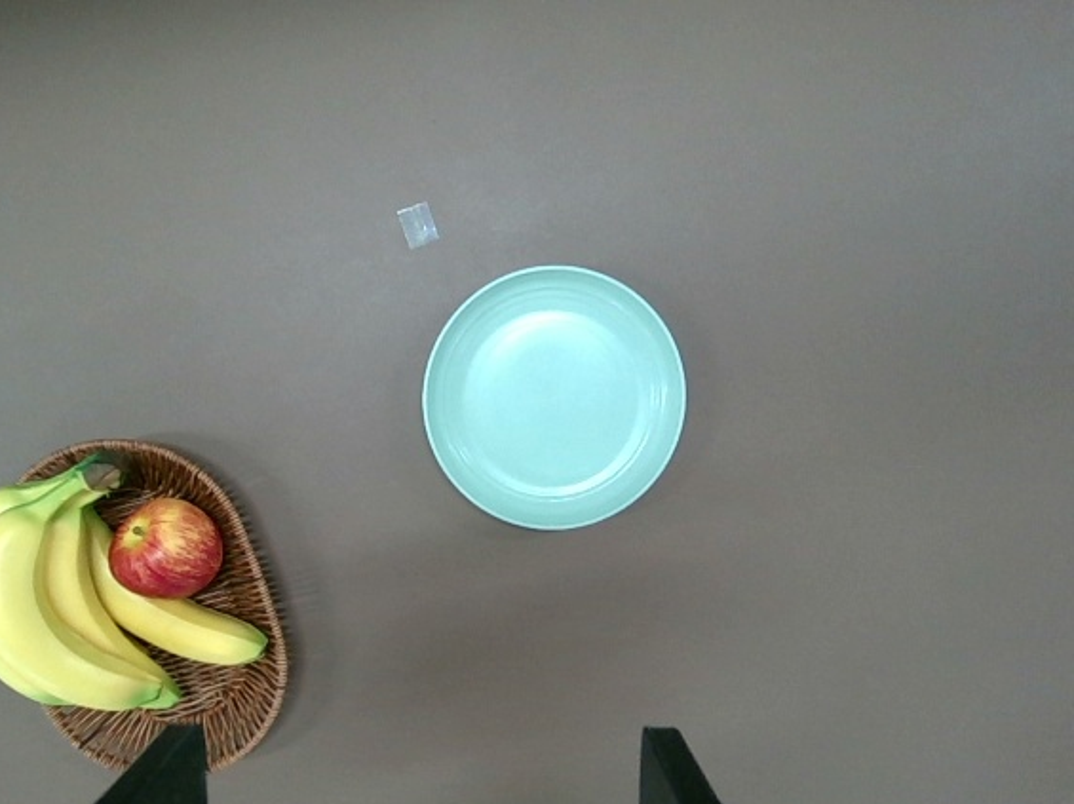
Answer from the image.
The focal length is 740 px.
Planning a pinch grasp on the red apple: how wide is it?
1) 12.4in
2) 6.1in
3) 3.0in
3

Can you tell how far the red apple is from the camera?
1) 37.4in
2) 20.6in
2

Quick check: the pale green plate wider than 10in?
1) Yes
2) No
2

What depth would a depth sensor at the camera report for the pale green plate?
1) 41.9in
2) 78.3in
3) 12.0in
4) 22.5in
4

